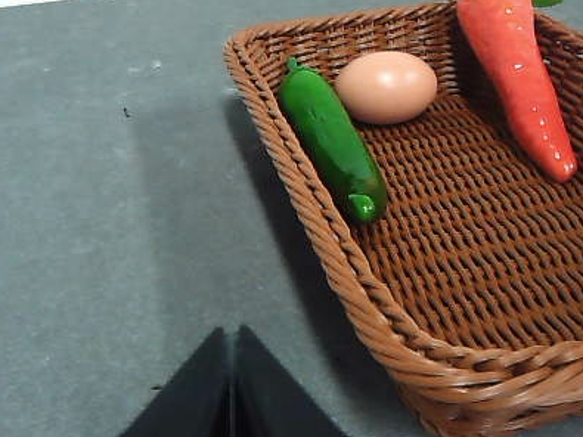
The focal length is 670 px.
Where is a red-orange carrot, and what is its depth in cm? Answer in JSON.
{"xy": [495, 6], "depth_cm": 39.4}
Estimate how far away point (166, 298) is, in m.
0.312
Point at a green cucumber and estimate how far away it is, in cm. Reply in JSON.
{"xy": [347, 169], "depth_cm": 32.8}
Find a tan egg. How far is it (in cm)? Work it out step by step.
Pixel: (390, 86)
Edges: (385, 52), (385, 123)
Apparent span = 123 - 52 = 71 px
True span ≈ 4.2 cm
Distance from the camera = focal length * true span / apparent span = 670 * 4.2 / 71 = 39.6 cm
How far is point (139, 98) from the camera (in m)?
0.497
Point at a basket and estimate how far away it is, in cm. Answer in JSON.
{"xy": [521, 300], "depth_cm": 28.1}
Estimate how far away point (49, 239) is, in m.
0.357
